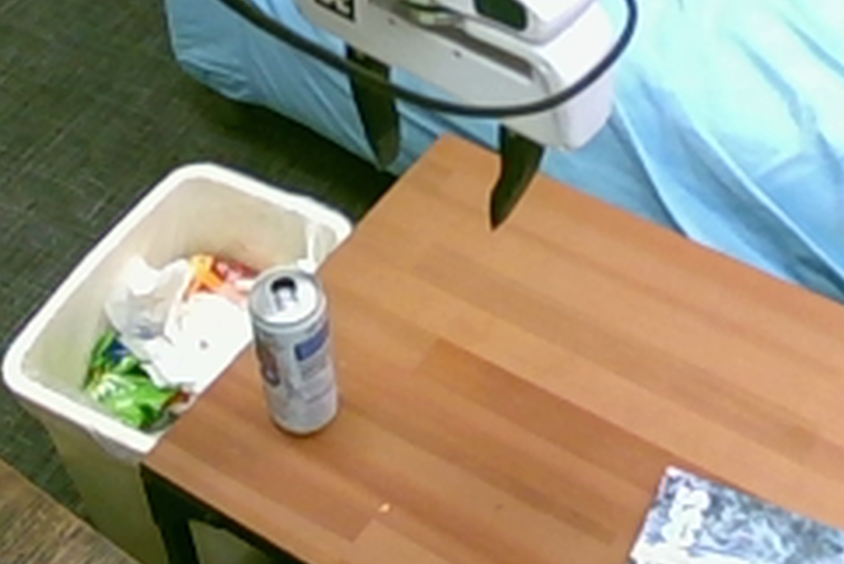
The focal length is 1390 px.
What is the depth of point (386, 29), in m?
0.769
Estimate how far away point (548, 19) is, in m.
0.665
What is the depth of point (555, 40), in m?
0.683
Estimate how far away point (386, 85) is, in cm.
82.0
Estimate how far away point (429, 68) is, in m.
0.765
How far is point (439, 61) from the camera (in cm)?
75.5
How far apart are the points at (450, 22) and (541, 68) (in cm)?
6.1
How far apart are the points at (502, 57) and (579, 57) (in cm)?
4.9
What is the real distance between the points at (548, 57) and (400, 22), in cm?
10.5
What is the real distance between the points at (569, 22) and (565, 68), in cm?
2.3
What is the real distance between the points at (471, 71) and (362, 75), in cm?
10.0
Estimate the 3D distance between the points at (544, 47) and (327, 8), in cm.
16.2
